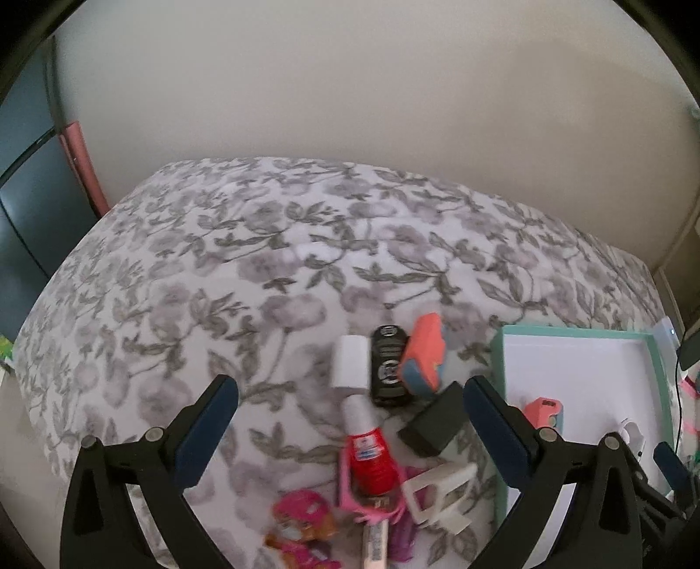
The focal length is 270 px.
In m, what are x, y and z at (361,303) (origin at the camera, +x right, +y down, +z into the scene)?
(0.013, 0.002, 0.268)

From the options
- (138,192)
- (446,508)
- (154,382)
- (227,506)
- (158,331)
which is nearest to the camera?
(446,508)

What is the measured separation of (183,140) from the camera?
55.3 centimetres

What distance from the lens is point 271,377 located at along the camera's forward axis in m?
0.221

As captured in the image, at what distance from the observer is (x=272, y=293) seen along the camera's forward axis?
278 millimetres

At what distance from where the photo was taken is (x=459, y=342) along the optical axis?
0.775ft

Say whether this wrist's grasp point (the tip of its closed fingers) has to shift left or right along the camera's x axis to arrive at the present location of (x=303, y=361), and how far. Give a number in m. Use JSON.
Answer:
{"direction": "left", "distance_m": 0.040}

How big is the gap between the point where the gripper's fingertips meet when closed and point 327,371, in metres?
0.100

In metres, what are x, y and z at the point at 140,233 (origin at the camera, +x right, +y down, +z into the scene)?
(-0.382, -0.123, 0.372)

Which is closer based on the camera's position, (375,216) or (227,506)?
(227,506)

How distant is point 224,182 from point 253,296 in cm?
31.7

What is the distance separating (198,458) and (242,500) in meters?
0.144

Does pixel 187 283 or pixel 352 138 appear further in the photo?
pixel 352 138

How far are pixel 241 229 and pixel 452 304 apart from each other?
292mm

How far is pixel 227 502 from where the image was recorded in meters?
0.153

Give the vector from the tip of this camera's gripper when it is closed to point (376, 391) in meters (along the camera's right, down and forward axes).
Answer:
(0.021, 0.034, 0.063)

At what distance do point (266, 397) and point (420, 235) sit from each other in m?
0.259

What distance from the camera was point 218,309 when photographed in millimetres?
265

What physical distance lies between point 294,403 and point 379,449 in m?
0.086

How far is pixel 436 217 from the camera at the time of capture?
35.0cm

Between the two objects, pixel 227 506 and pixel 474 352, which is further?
pixel 474 352

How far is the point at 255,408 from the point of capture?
20.4 cm

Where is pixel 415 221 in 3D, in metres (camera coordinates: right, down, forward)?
(0.091, -0.107, 0.344)

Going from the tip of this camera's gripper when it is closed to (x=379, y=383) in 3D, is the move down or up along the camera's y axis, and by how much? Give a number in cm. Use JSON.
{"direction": "down", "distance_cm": 2.7}

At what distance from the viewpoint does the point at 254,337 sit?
24.6 cm

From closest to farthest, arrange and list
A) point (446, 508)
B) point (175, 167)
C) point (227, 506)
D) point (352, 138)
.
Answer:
point (446, 508)
point (227, 506)
point (352, 138)
point (175, 167)

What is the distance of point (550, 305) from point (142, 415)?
1.522ft
